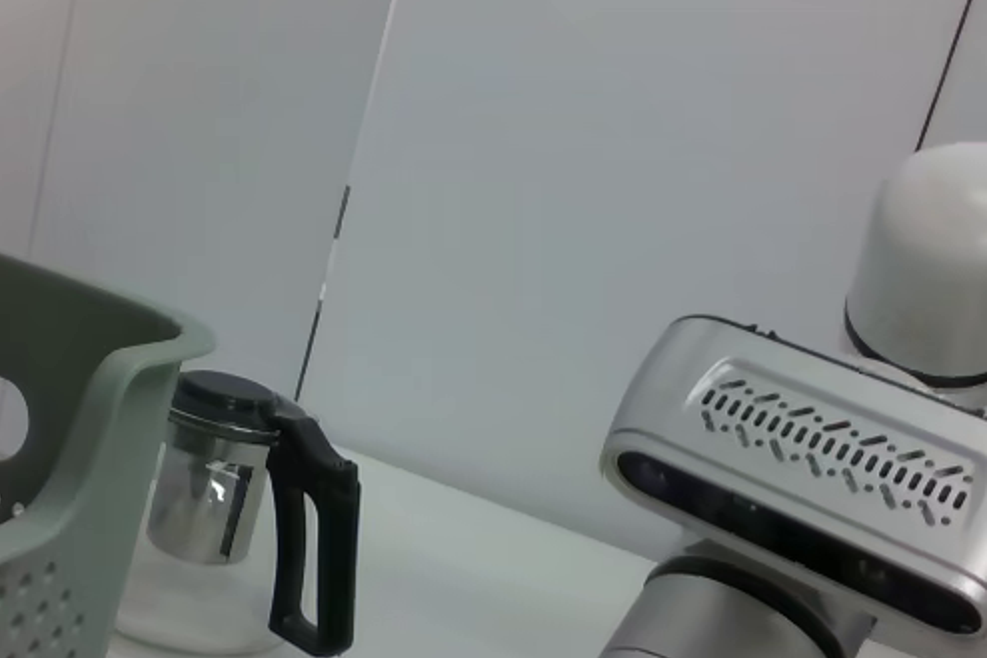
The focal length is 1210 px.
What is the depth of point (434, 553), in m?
0.79
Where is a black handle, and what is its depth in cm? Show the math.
Location: (304, 467)
Edges: (313, 419), (313, 655)
Size in pixels = 655 − 419 = 236 px
Actual size ≈ 10.8 cm
Distance = focal length × actual size ÷ size in pixels = 1210 × 10.8 ÷ 236 = 55.4 cm
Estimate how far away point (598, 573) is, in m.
0.84
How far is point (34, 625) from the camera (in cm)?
28.9
